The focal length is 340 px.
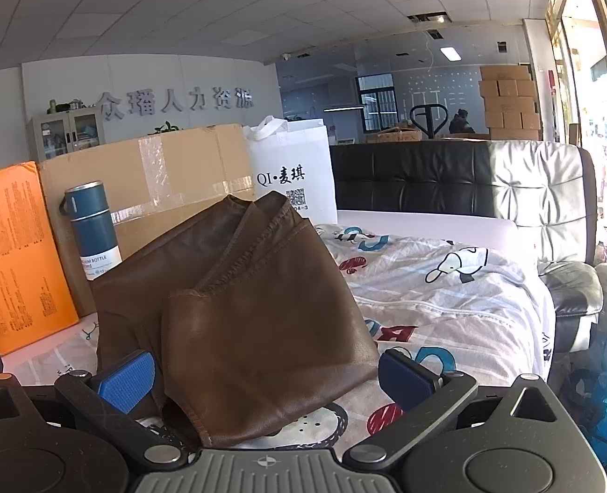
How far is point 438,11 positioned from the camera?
11.959 ft

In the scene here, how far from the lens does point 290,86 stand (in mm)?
6367

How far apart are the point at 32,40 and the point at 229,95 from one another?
131.64 inches

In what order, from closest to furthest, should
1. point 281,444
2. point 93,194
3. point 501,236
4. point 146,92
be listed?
point 281,444, point 93,194, point 501,236, point 146,92

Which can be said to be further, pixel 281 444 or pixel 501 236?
pixel 501 236

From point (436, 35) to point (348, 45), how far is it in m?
1.480

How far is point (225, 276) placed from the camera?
1.174 feet

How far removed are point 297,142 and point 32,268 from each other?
0.615 meters

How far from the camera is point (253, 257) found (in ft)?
1.177

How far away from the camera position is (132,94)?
12.730 feet

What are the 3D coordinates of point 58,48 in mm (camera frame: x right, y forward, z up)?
(-2647, 2736, 2319)

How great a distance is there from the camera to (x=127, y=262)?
15.15 inches

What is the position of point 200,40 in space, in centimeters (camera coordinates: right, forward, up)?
(-132.8, 406.2, 286.6)

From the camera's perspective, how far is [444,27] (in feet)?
13.217

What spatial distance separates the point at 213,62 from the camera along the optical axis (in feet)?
16.103

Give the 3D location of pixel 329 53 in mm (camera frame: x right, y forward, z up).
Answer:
(543, 5596, 3477)

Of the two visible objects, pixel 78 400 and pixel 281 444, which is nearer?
pixel 78 400

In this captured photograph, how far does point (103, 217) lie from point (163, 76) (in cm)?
474.2

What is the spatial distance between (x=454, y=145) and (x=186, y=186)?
1420 millimetres

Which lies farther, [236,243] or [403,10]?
[403,10]

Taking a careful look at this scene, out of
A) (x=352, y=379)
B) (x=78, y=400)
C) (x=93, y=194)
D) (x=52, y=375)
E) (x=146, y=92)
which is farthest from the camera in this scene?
(x=146, y=92)

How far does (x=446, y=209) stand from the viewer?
63.84 inches

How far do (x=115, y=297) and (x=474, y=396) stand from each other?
37.4 centimetres
